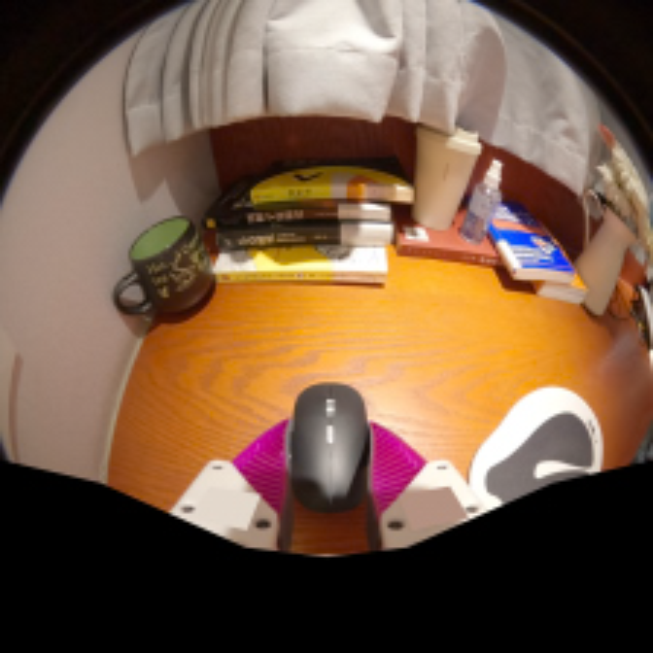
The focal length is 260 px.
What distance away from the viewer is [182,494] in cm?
15.9

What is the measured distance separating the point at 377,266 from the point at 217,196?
1.130 feet

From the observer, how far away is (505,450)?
0.173 metres

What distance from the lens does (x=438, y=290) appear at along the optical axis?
0.296 metres

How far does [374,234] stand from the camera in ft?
0.936

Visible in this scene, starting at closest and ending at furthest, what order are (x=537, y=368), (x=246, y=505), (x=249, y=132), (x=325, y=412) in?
(x=246, y=505) < (x=325, y=412) < (x=537, y=368) < (x=249, y=132)

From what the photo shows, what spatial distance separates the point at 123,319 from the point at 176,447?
159 millimetres

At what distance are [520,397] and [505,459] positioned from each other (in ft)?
0.238

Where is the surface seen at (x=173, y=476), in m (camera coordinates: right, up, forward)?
(-0.141, -0.138, 0.169)

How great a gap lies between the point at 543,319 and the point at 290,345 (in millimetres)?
352

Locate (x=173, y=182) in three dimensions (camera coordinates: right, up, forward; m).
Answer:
(-0.221, 0.206, 0.272)

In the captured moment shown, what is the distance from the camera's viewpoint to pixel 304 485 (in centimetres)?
11.5

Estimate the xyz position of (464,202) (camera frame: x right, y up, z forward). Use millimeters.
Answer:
(257, 229, 384)

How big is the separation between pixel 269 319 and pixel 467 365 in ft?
0.713

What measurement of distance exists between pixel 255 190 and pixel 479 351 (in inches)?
12.96

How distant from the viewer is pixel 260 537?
5.4cm

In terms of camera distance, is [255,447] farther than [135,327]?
No

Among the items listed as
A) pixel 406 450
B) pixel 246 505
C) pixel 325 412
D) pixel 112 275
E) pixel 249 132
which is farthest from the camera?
pixel 249 132

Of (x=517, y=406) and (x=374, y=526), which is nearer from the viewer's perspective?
(x=374, y=526)

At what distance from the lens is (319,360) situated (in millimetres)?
243

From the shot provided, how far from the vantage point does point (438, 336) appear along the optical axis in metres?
0.255

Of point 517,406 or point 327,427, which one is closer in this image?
point 327,427

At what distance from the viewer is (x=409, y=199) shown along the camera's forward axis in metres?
0.275
